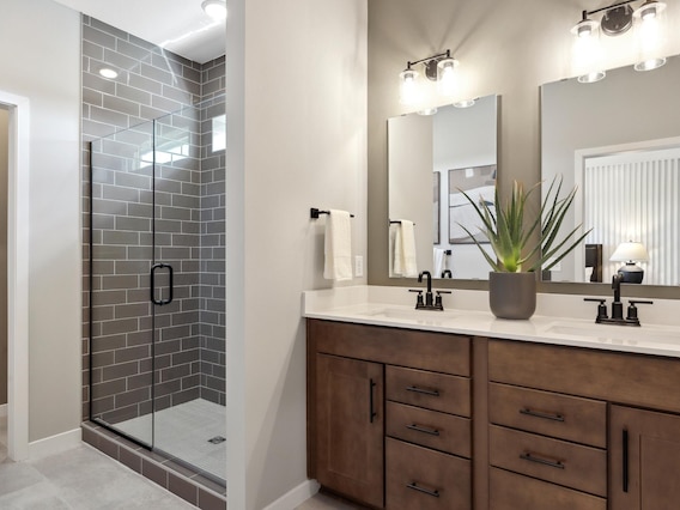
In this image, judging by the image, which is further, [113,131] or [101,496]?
[113,131]

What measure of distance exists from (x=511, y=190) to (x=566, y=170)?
0.26 meters

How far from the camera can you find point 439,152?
2.31 meters

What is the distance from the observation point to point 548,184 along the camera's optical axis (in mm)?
1967

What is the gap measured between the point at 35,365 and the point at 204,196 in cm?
159

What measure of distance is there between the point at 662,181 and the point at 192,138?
2.96 meters

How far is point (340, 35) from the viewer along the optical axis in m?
2.35

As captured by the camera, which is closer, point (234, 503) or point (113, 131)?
point (234, 503)

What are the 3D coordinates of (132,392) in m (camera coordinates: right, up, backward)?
(-1.46, -0.96, -2.94)

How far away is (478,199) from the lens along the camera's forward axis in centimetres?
217

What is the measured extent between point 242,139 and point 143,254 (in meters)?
1.62

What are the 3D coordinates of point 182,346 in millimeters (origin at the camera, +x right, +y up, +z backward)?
(-1211, -705, -3216)

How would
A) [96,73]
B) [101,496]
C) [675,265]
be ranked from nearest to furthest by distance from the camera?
[675,265], [101,496], [96,73]

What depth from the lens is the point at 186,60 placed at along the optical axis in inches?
139

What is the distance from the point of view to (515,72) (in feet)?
6.79

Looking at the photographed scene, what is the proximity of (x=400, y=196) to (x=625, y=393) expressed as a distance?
1.50m

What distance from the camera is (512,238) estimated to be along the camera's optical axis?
1.88m

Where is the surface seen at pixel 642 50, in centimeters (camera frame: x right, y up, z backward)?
(128, 87, -176)

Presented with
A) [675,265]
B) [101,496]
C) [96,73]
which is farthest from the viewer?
[96,73]

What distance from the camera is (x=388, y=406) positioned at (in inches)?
70.9

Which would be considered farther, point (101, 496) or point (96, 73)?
point (96, 73)

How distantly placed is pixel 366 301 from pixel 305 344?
0.58 metres

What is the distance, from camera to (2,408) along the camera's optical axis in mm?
3252
